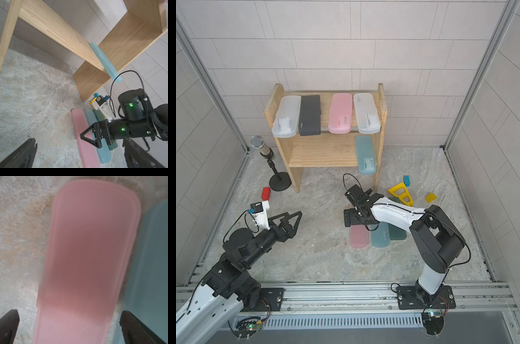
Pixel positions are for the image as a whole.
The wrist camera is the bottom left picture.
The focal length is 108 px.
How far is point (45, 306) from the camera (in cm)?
12.8
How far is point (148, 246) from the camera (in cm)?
10.5
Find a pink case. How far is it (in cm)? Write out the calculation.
Location: (85, 251)
Edge pixels: (46, 258), (125, 272)
Size in the image = √((125 - 46)² + (272 - 258)²) = 80 px
Physical size ≈ 8.5 cm
Depth = focal length × physical size / size in the image = 108 × 8.5 / 80 = 11.5 cm
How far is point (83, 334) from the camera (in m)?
0.12
